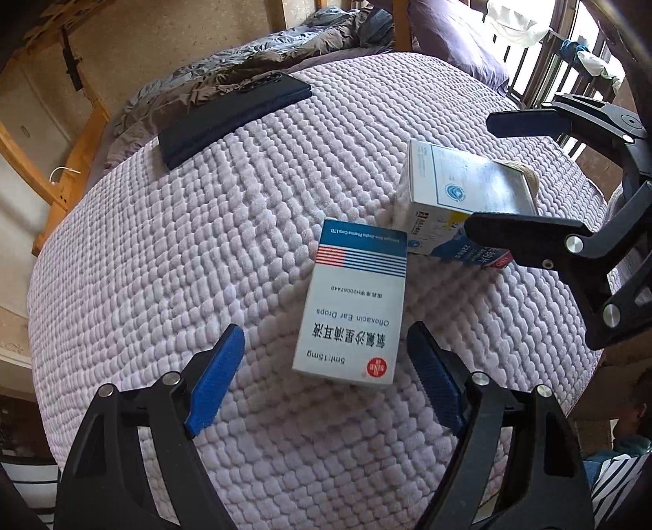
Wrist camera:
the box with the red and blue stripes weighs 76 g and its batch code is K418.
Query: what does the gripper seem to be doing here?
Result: reaching to pick up a medicine box
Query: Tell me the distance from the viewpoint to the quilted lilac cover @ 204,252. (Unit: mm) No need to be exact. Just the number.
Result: 151
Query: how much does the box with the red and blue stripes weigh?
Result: 76 g
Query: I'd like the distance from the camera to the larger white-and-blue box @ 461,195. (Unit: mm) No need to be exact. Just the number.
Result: 101
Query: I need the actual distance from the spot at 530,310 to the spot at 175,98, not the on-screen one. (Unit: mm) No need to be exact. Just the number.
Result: 1403
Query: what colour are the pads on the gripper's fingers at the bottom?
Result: blue
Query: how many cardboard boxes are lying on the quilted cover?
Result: two
